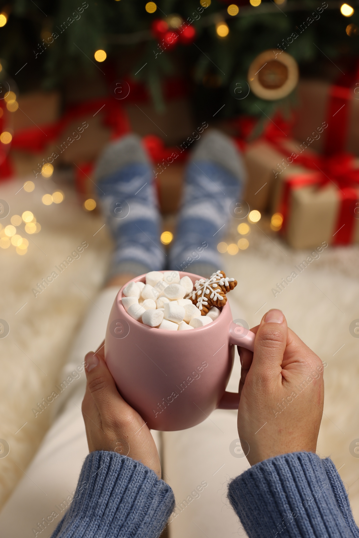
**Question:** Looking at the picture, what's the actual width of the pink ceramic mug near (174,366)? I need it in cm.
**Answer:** approximately 9.3 centimetres

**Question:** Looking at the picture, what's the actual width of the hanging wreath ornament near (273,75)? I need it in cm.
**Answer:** approximately 7.5 centimetres

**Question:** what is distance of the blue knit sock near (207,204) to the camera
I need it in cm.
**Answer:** approximately 87.0 centimetres

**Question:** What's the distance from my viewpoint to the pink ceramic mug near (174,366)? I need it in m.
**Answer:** approximately 0.425 metres

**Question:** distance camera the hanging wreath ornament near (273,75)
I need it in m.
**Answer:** approximately 0.838 metres

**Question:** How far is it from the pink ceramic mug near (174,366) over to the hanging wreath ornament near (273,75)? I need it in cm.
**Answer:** approximately 55.6 centimetres

